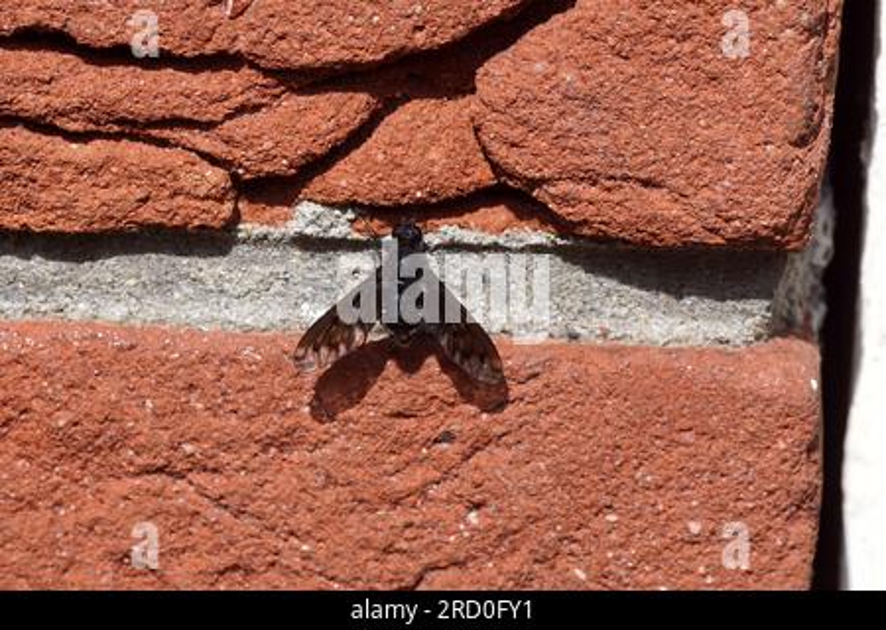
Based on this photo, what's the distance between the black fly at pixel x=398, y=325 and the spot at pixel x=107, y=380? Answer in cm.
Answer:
The spot at pixel x=107, y=380 lies at a distance from the black fly at pixel x=398, y=325 of about 3.2 centimeters.
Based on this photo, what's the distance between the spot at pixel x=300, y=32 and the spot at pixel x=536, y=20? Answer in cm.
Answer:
The spot at pixel x=536, y=20 lies at a distance from the spot at pixel x=300, y=32 of about 2.4 centimeters.
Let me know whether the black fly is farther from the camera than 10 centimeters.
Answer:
Yes
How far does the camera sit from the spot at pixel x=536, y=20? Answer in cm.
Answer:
In camera coordinates, the spot at pixel x=536, y=20 has a depth of 22.9 centimeters.
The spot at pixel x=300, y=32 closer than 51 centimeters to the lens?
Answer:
Yes
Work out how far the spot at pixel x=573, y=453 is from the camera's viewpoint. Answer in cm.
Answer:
From the lens, the spot at pixel x=573, y=453 is about 24.1 centimeters away.
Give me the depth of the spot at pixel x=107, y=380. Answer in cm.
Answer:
The camera is separated from the spot at pixel x=107, y=380 by 24.0 centimeters.
